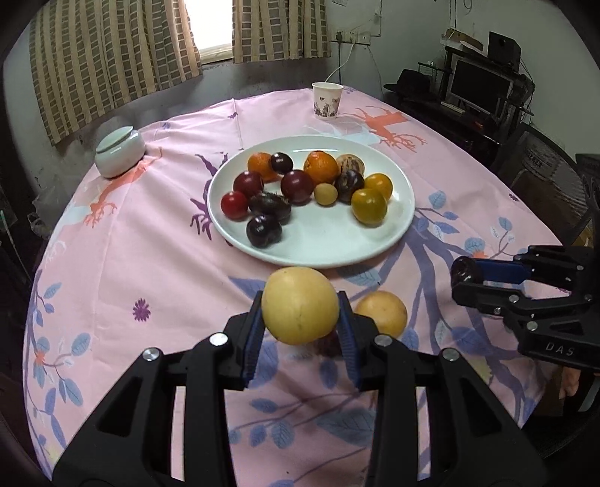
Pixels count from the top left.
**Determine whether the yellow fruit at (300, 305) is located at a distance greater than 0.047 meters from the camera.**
yes

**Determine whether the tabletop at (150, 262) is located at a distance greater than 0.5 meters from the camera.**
no

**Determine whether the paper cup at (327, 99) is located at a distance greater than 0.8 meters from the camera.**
no

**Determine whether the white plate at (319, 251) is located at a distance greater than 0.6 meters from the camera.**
no

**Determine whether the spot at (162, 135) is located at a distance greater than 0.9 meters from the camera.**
no

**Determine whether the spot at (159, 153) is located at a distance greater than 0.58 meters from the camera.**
no

